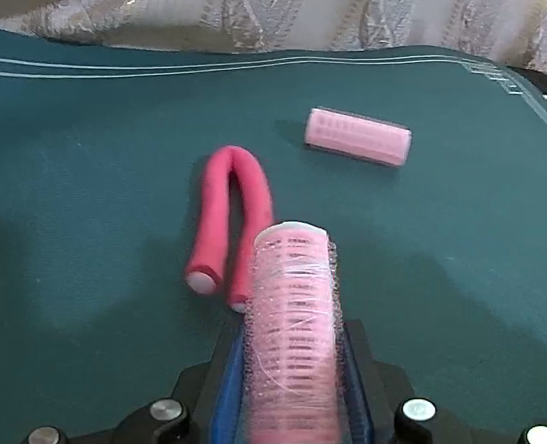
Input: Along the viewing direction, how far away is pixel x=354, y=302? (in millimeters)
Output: 196
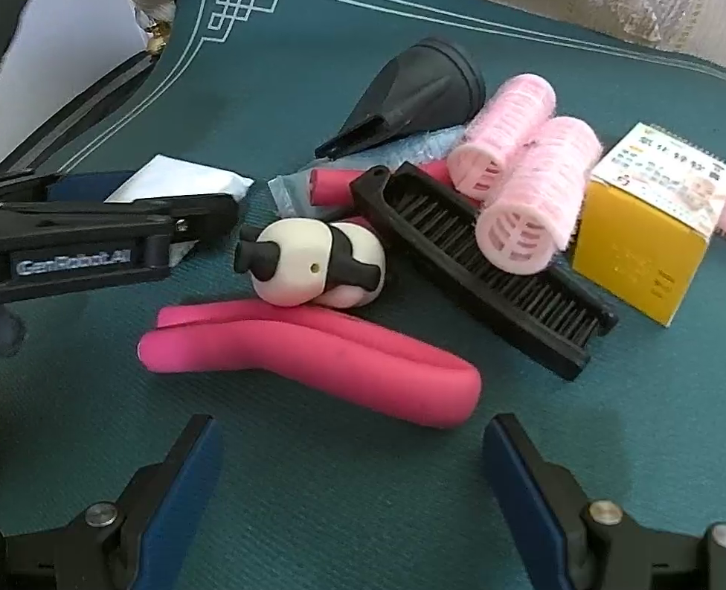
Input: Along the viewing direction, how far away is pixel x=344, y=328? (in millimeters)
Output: 132
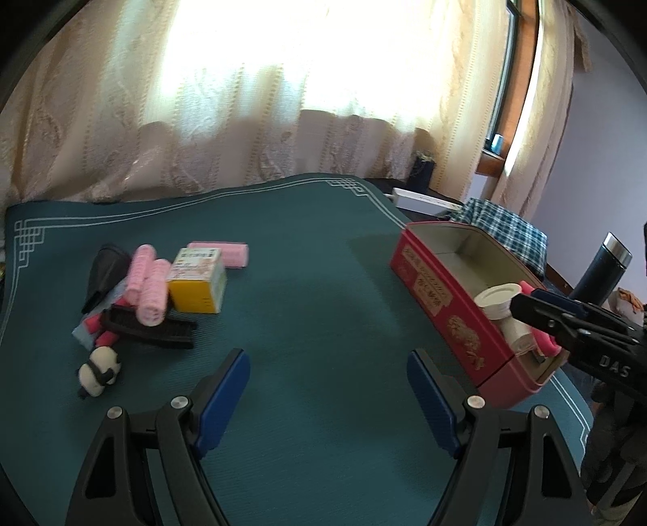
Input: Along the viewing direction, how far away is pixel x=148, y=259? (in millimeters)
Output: 210
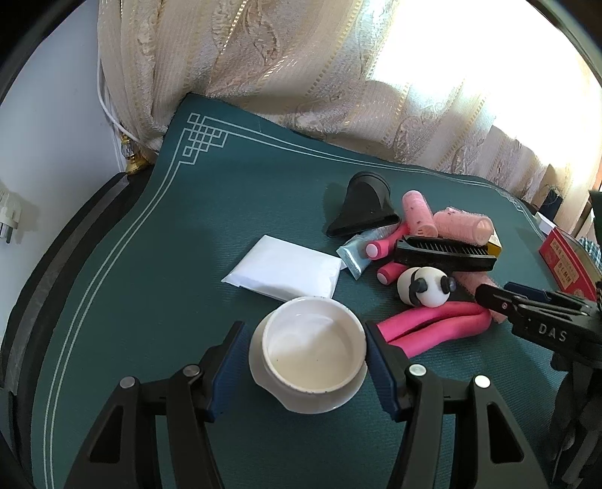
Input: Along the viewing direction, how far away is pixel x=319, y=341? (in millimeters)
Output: 110
